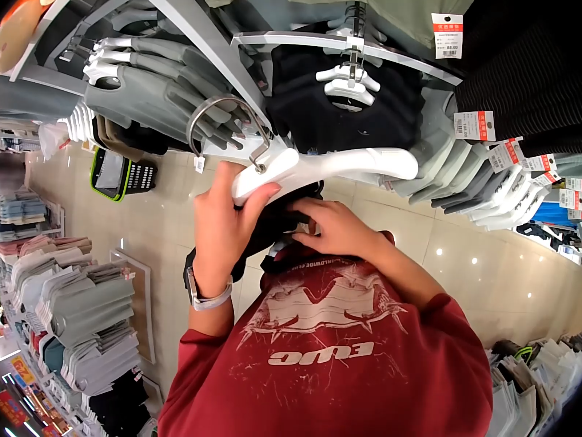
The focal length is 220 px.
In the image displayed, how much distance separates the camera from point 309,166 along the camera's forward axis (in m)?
0.24

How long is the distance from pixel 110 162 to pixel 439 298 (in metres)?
2.12

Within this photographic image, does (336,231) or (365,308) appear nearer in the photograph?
(365,308)

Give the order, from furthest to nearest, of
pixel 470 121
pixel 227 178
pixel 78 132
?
pixel 78 132 > pixel 470 121 > pixel 227 178

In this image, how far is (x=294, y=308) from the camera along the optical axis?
28.5 cm

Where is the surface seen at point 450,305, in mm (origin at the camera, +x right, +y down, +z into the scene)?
(267, 140, 278)

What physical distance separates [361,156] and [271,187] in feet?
0.44

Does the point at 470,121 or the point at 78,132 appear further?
the point at 78,132

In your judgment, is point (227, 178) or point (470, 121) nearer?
point (227, 178)

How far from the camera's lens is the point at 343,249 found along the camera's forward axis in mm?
327

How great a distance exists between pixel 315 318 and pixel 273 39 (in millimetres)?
552

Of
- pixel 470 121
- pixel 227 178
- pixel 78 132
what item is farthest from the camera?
pixel 78 132

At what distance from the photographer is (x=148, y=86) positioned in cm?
35.5

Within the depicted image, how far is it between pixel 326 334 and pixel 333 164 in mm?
198

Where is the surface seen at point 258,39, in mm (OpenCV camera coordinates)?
(-66, -403, 378)

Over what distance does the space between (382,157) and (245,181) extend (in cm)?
19.0

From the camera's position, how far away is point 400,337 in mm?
201

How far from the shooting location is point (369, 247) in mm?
318

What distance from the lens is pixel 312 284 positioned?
32.1 centimetres

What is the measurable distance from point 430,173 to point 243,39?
23.78 inches

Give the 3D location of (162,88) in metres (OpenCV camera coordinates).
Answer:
(-0.273, -0.285, 0.362)

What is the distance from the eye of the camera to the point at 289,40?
39.7 centimetres

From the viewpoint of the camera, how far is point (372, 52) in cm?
35.7
